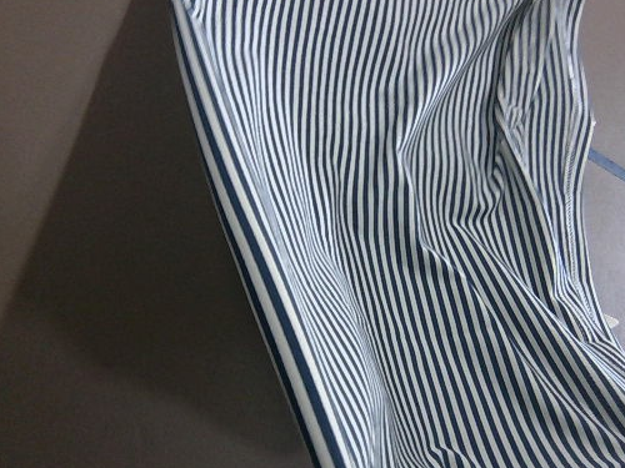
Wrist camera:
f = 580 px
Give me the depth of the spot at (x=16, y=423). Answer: 10.0 inches
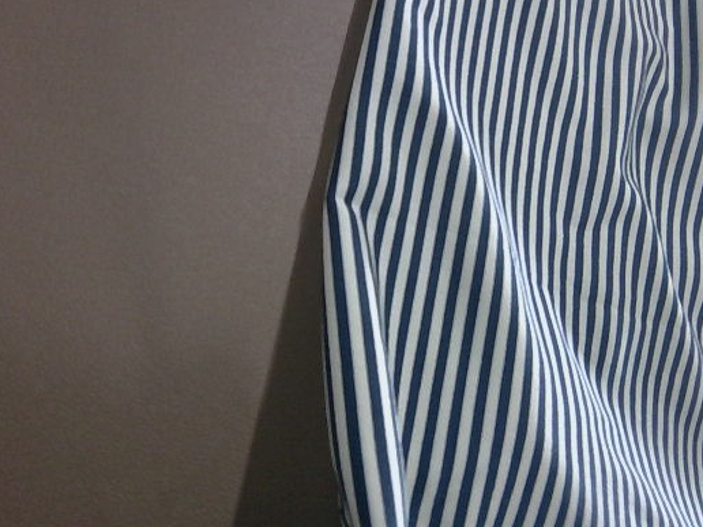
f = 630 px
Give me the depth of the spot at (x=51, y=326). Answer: 5.6 inches
